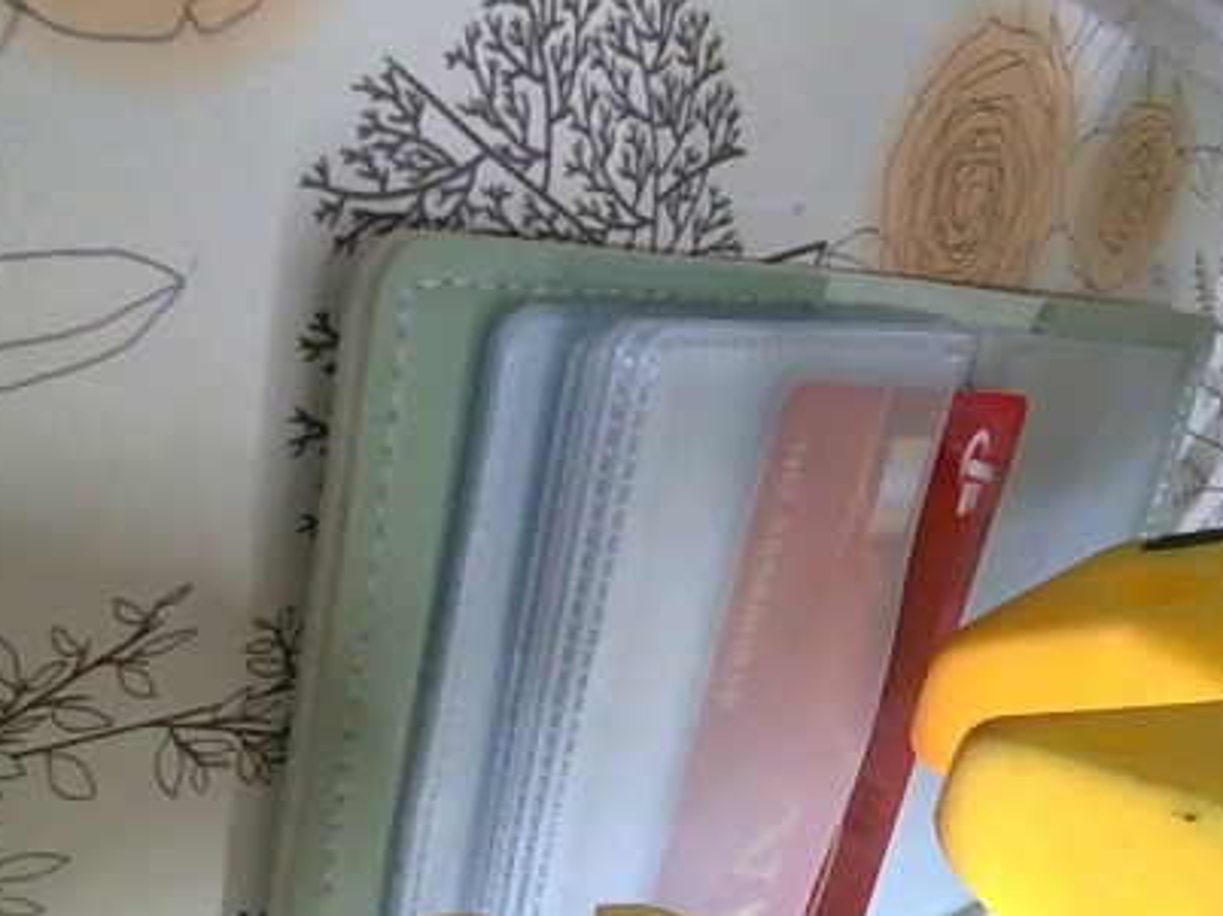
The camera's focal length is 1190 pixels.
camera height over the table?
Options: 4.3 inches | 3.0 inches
3.0 inches
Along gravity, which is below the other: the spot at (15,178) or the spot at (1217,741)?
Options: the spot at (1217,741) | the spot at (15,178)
the spot at (15,178)
